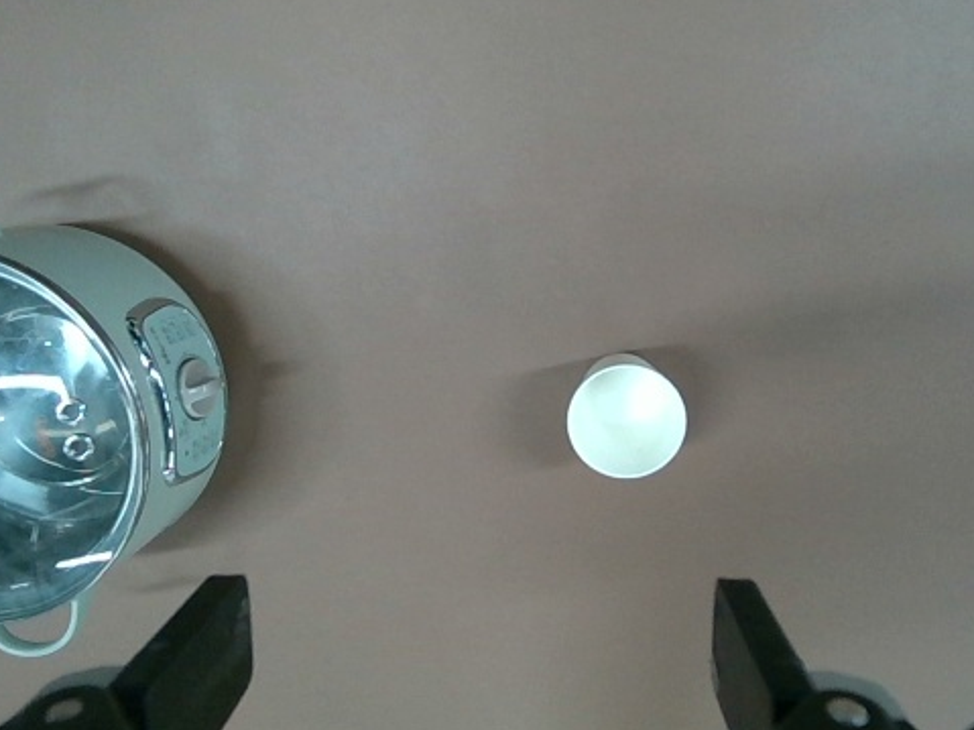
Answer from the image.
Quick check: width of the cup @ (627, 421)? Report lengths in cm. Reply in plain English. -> To fit around the cup @ (627, 421), the fingers should spread 7.5 cm.
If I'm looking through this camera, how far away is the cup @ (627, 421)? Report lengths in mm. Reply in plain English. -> The distance from the camera to the cup @ (627, 421) is 521 mm.
